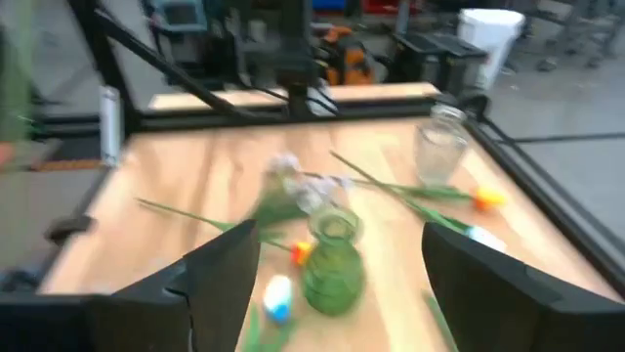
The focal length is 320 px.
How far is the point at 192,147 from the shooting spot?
2.111 ft

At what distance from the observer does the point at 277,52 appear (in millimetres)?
616

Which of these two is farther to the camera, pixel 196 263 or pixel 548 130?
pixel 548 130

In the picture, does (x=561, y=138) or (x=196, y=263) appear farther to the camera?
(x=561, y=138)

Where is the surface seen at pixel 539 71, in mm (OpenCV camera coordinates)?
(2274, -1063, 3142)

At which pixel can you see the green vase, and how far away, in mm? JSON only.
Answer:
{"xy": [332, 263], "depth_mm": 320}

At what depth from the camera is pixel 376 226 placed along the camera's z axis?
476mm

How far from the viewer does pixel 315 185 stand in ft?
1.683

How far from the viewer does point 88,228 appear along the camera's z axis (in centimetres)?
47.0

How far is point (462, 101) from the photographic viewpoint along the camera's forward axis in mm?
721

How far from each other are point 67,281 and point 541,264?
0.628 meters

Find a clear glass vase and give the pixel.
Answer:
[439,147]

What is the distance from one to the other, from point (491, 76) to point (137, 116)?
2908 millimetres

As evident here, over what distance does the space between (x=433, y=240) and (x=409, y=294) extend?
1.077ft

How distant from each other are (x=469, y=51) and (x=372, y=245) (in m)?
2.103

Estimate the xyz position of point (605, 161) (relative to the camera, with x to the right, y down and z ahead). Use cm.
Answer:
(186.3, -10.0, 199.0)

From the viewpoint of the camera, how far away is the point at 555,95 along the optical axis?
2.735 meters

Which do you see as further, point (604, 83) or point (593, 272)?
point (604, 83)

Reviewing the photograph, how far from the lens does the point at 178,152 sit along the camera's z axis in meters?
0.628
